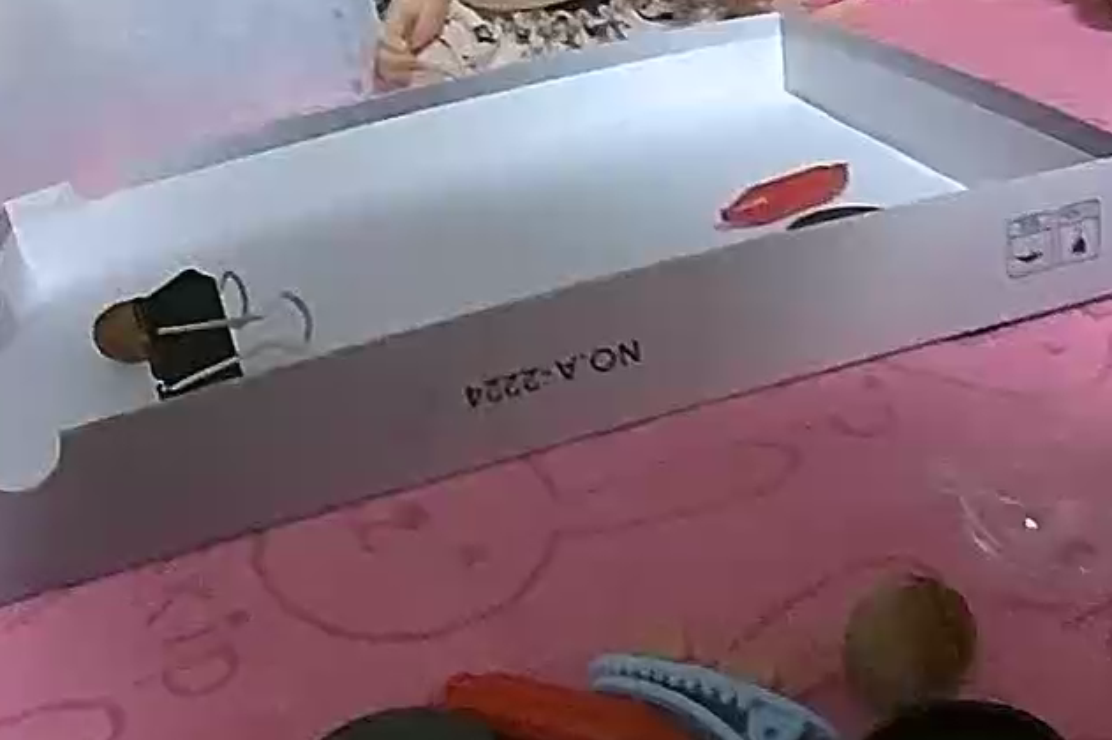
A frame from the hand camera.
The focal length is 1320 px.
Since the shallow white cardboard box located at (379, 217) won't move, the small brown walnut-like ball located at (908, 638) must go to the left in the image to meet it.
Pushing the small brown walnut-like ball to the shallow white cardboard box located at (379, 217) moves it, in depth from the camera, farther
Considering only the image's vertical axis, the way the shallow white cardboard box located at (379, 217) lies from the small brown walnut-like ball is up.
